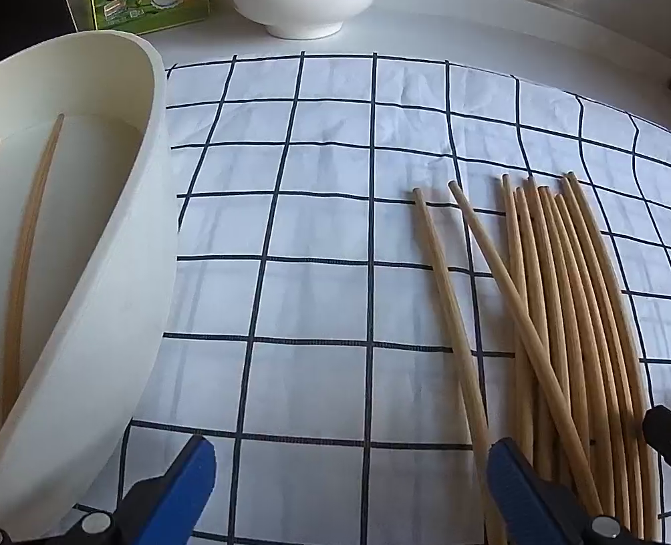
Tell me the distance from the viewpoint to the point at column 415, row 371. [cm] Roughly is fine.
approx. 15 cm
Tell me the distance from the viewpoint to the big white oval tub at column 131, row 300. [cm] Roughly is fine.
approx. 11 cm
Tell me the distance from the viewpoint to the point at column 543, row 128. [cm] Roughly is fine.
approx. 24 cm
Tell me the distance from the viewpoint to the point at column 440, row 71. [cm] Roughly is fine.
approx. 24 cm
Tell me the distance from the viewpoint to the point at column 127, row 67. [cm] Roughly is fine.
approx. 16 cm
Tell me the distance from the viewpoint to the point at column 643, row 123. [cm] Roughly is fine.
approx. 22 cm
